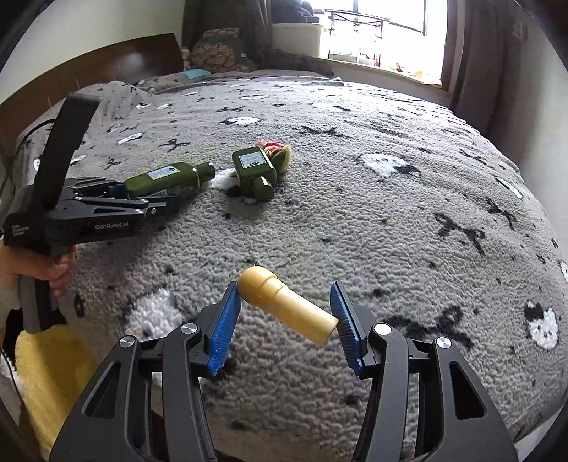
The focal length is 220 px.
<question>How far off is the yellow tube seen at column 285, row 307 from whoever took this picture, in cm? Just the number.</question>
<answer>10</answer>
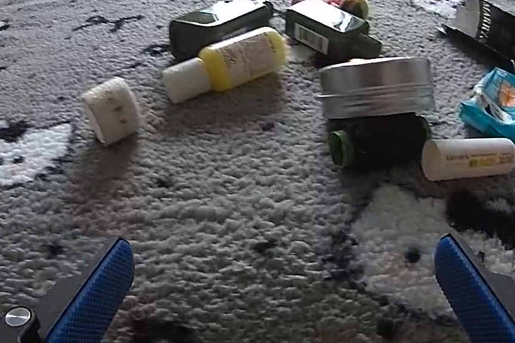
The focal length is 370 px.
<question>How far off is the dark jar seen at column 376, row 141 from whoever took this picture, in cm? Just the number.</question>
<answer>18</answer>
